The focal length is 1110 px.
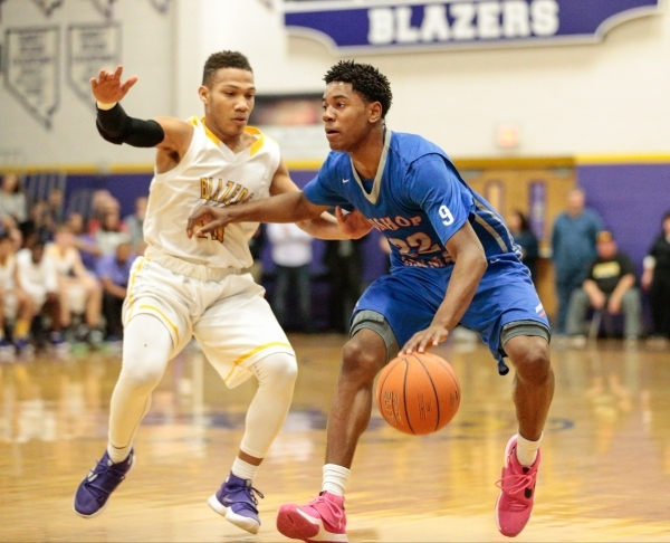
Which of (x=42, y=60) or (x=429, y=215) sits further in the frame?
(x=42, y=60)

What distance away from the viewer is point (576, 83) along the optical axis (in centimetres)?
1714

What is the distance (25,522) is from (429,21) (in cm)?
1387

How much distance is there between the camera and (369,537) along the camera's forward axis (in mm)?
4805

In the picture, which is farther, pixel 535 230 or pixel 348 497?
pixel 535 230

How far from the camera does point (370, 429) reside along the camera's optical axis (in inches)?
324

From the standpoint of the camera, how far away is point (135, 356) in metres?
5.05

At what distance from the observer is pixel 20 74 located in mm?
19969

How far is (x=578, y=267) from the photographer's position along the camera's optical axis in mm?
16297

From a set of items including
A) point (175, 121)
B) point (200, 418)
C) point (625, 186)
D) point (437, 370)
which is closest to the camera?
point (437, 370)

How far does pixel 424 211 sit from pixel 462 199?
17 cm

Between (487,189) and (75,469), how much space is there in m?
12.4

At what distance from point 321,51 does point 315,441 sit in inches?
458

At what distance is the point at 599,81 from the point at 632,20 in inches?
39.7

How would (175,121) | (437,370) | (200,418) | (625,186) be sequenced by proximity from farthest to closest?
1. (625,186)
2. (200,418)
3. (175,121)
4. (437,370)

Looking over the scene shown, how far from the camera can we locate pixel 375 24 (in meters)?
17.8

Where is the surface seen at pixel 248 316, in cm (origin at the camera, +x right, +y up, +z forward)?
(-42, -22, 537)

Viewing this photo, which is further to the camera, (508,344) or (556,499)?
(556,499)

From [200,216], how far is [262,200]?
32 cm

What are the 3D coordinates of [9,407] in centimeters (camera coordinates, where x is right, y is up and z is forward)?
(-272, -113, 927)

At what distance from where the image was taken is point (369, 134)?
15.8ft

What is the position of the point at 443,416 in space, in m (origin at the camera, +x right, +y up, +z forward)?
(0.45, -0.59, 4.55)

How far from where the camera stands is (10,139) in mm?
20047
